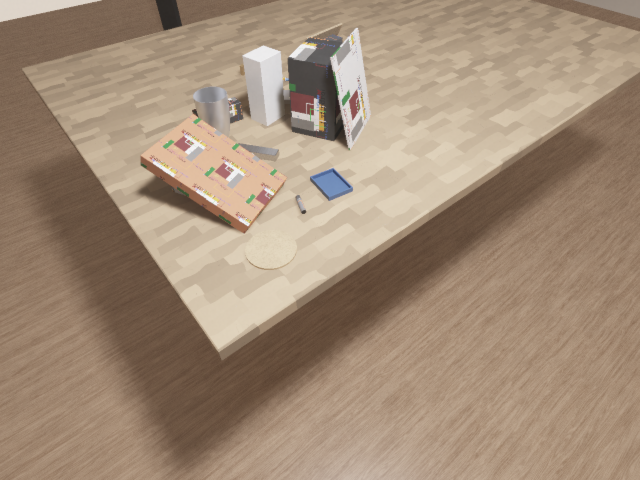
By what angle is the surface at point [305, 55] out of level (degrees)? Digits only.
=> 1
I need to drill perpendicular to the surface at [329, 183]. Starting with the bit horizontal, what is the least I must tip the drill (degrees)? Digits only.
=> 89
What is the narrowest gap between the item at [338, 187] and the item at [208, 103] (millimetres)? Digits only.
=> 229
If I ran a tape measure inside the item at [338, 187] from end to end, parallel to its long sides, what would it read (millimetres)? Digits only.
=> 68
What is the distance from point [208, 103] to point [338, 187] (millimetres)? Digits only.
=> 315
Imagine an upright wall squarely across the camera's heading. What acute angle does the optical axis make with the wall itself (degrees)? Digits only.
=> 42
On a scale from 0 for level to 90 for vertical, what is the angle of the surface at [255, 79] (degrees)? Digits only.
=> 90
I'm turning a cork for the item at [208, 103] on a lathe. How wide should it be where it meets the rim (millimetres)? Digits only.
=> 67
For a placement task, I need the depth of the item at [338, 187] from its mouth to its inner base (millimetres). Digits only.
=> 8
